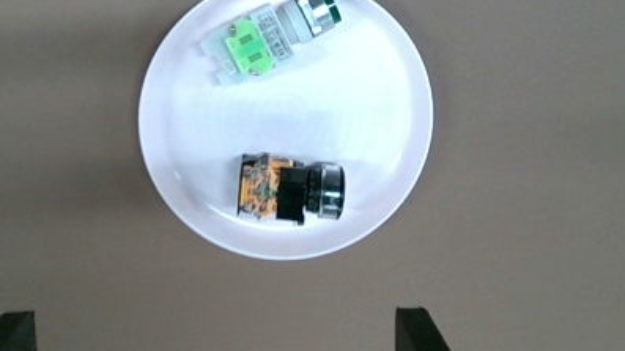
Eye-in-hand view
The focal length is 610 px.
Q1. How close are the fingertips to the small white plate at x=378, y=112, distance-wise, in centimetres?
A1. 25.7 centimetres

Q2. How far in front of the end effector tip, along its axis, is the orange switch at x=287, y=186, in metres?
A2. 0.216 metres

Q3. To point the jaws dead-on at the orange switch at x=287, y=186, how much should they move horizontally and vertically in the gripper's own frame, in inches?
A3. right by 1.3 inches; down by 0.8 inches

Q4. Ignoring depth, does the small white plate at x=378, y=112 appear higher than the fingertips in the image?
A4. yes

